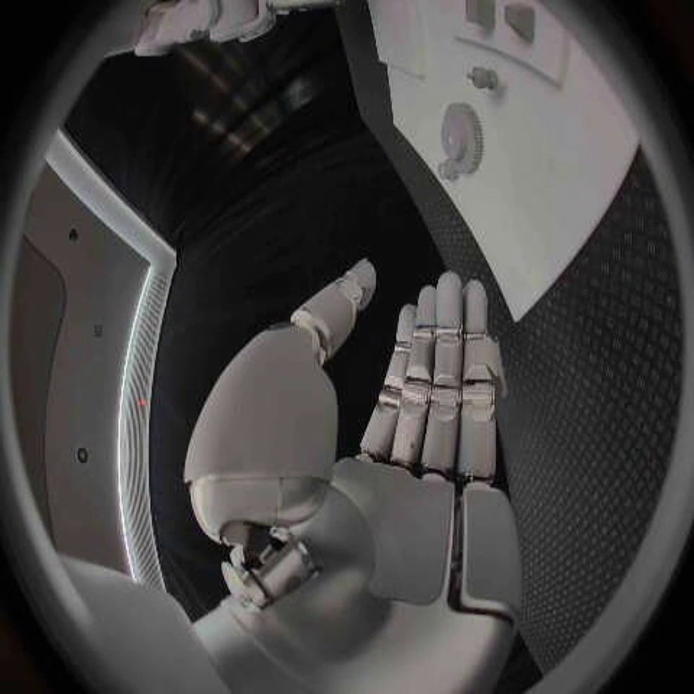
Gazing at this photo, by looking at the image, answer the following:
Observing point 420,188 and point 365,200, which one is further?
point 365,200

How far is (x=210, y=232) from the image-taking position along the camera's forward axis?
1293 mm

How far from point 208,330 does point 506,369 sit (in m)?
1.644

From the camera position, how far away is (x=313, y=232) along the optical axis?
1197mm

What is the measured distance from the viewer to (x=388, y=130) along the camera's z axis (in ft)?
0.948

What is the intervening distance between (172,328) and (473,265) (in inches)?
78.94

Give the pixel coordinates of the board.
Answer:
[555, 203]

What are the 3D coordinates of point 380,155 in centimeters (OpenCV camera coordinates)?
(22.3, -110.6, 115.4)

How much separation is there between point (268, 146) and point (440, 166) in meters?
1.508

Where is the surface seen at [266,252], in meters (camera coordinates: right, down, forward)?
(-0.574, -0.527, 1.234)

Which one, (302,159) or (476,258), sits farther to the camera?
(302,159)

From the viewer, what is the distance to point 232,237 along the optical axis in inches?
50.09

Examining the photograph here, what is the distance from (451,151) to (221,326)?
1503 mm

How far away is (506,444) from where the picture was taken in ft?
0.713

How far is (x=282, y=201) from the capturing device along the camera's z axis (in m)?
1.239

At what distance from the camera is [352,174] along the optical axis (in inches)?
46.70

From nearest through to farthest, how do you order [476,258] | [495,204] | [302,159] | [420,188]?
[495,204]
[476,258]
[420,188]
[302,159]

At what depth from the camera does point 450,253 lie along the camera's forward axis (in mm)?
263
